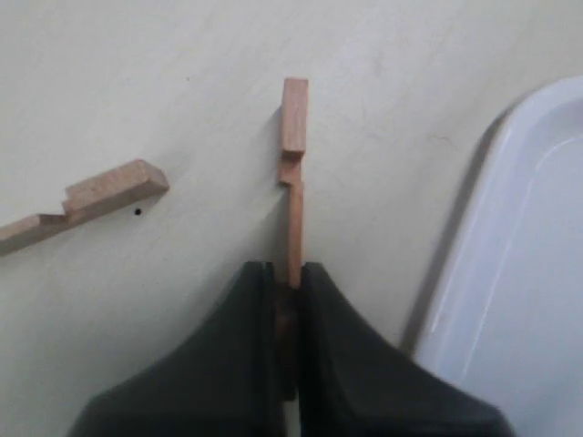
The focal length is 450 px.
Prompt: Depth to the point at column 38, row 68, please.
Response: Approximately 12.6 centimetres

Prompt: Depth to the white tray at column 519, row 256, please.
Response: Approximately 12.9 centimetres

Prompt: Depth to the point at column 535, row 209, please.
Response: Approximately 13.0 centimetres

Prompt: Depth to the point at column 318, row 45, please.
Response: Approximately 13.1 centimetres

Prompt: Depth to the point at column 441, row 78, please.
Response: Approximately 13.2 centimetres

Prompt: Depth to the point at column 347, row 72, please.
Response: Approximately 13.1 centimetres

